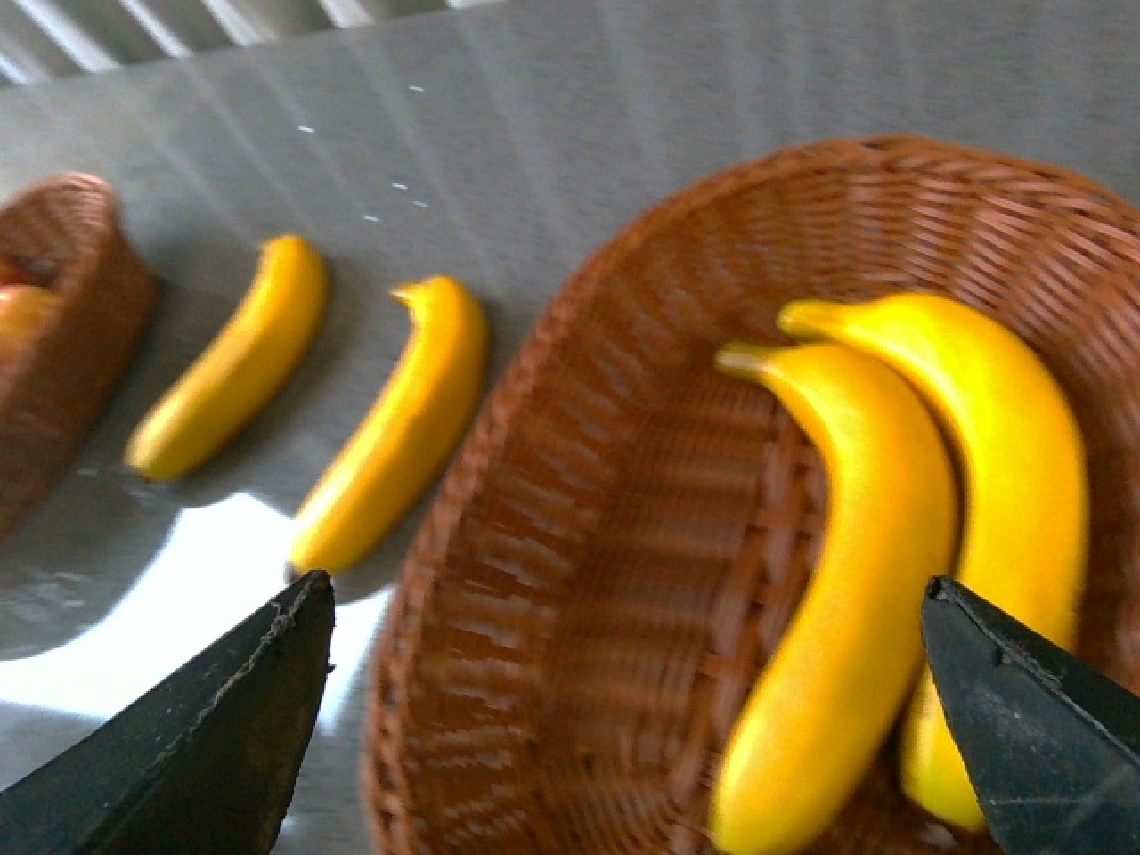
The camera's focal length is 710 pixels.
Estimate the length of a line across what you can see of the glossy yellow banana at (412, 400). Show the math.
Physical size: about 16.5 cm
Endpoints: (339, 570), (462, 286)
Apparent size = sqrt((462 - 339)^2 + (570 - 286)^2) = 309 px
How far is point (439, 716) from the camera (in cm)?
23.8
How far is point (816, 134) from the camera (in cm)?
40.8
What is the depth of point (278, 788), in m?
0.084
